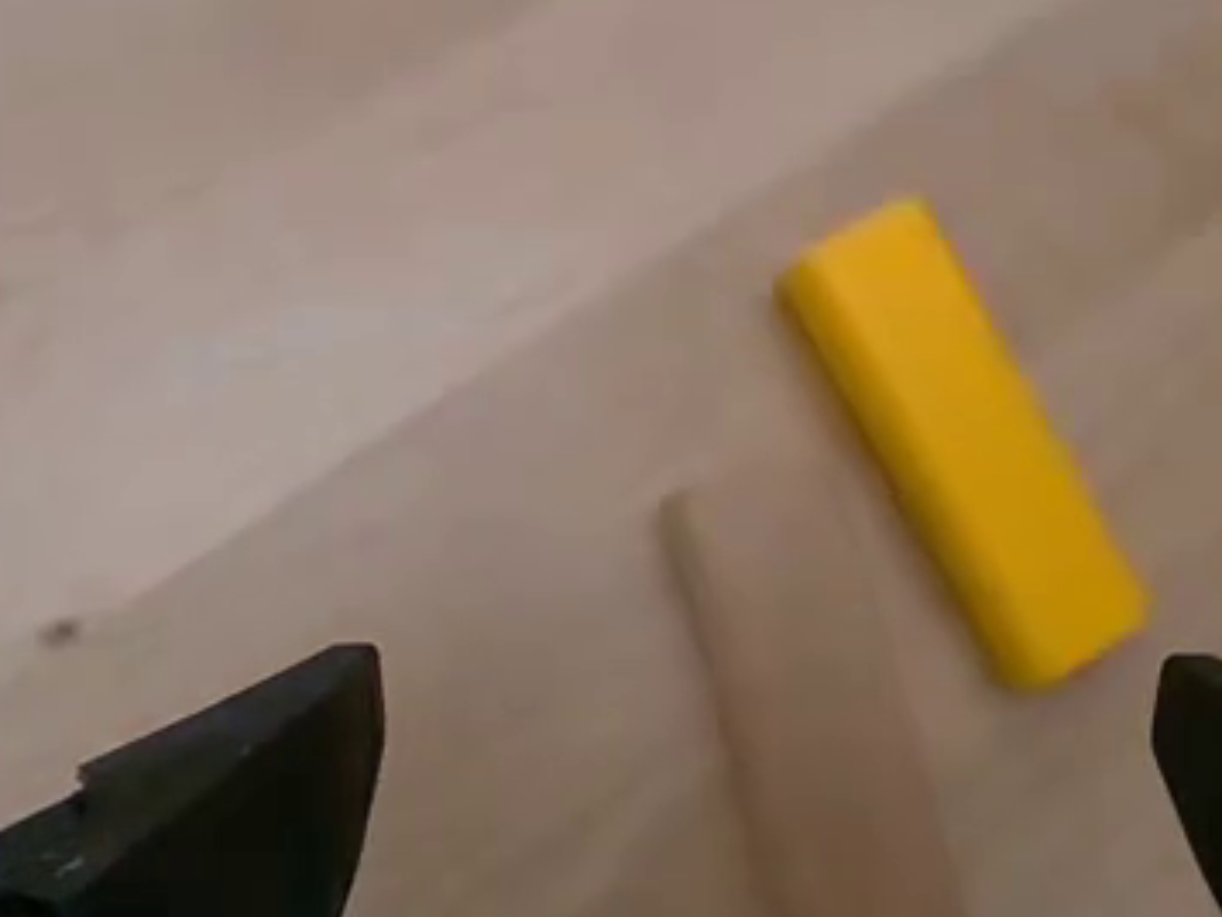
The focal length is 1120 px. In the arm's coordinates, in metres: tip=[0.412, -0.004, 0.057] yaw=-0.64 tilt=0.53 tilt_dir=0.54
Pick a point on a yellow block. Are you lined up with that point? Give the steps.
Yellow block: at (969, 437)
Spot straight below the gripper: (649, 697)
Gap right in the picture ≈ 0.046 m
Gap up in the picture ≈ 0.039 m
Picture right, in the arm's axes = (cos(yaw), sin(yaw)) = (cos(-0.64), sin(-0.64)) = (0.802, -0.597)
Picture up, in the arm's axes = (-sin(yaw), cos(yaw)) = (0.597, 0.802)
Move = gap right * picture right + gap up * picture up = 0.046 * (0.802, -0.597) + 0.039 * (0.597, 0.802) = (0.060, 0.004) m
New position = tip + move = (0.412, -0.004) + (0.060, 0.004) = (0.472, 0.000) m
Length of the move = sqrt(0.060^2 + 0.004^2) = 0.060 m
Lined up (within 0.02 m)? 0.060 >= 0.02, so no
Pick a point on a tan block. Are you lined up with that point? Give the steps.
Tan block: at (815, 743)
Spot straight below the gripper: (649, 697)
Gap right in the picture ≈ 0.026 m
Gap up in the picture ≈ -0.008 m
Picture right, in the arm's axes = (cos(yaw), sin(yaw)) = (cos(-0.64), sin(-0.64)) = (0.802, -0.597)
Picture up, in the arm's axes = (-sin(yaw), cos(yaw)) = (0.597, 0.802)
Move = gap right * picture right + gap up * picture up = 0.026 * (0.802, -0.597) + (-0.008) * (0.597, 0.802) = (0.016, -0.022) m
New position = tip + move = (0.412, -0.004) + (0.016, -0.022) = (0.428, -0.026) m
Length of the move = sqrt(0.016^2 + (-0.022)^2) = 0.027 m
Lined up (within 0.02 m)? 0.027 >= 0.02, so no
